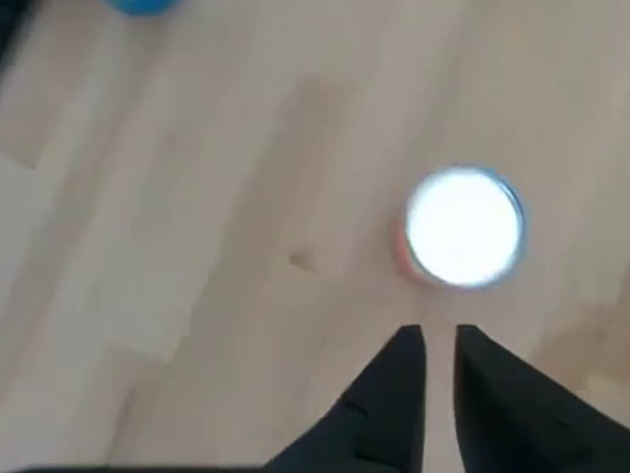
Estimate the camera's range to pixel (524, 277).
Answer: Roughly 38.9 centimetres.
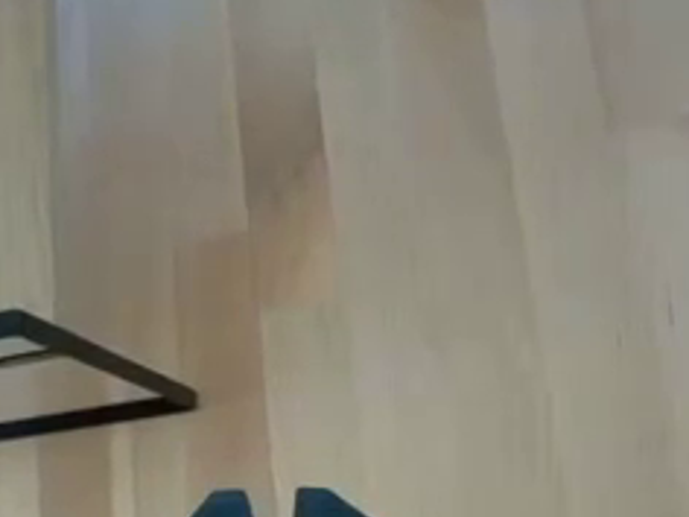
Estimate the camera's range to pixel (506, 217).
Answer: Roughly 50.0 centimetres.
